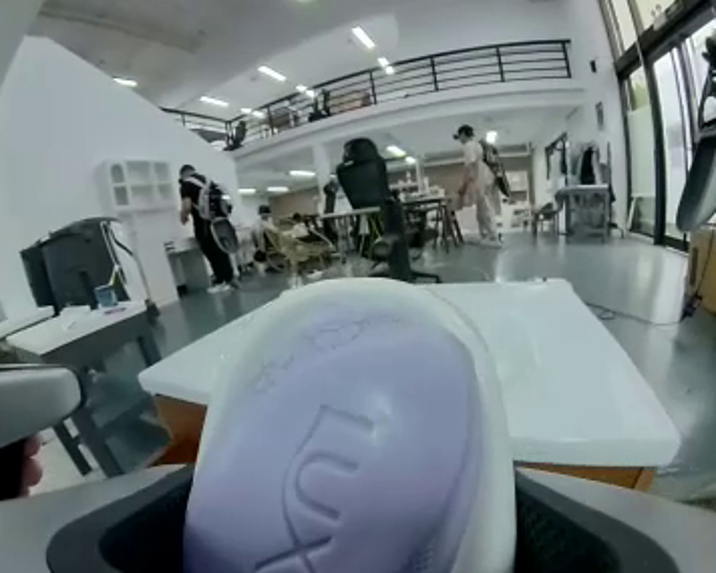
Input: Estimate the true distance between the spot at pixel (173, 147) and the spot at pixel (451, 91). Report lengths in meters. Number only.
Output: 4.65
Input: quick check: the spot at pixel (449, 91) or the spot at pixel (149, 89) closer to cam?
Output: spot at pixel (449, 91)
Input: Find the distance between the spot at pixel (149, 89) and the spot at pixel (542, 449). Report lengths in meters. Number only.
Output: 9.82
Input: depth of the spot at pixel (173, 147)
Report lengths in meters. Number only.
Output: 3.93
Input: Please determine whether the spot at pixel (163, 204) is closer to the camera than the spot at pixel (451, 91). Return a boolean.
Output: True
